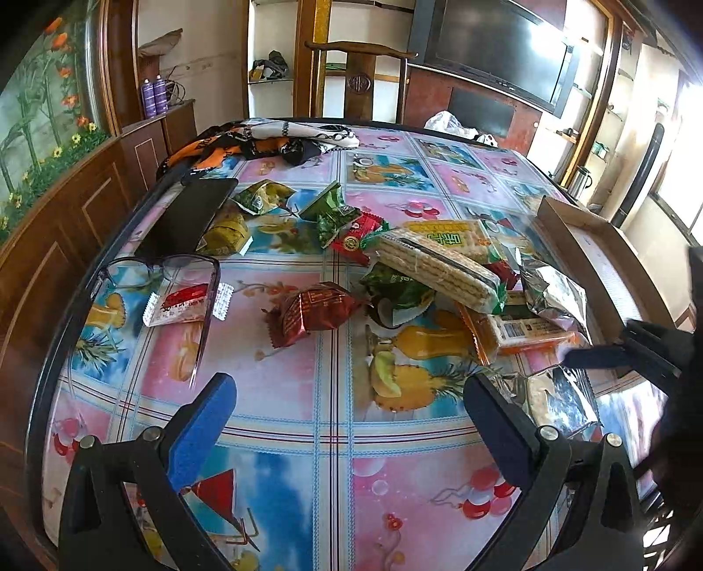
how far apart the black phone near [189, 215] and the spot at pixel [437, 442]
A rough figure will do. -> 321 mm.
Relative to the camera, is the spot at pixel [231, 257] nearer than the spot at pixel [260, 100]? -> Yes.
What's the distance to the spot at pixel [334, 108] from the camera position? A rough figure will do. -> 1282 mm.
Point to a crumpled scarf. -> [272, 140]
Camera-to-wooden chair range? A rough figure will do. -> 844 mm.
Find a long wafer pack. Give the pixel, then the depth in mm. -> [435, 268], 174 mm
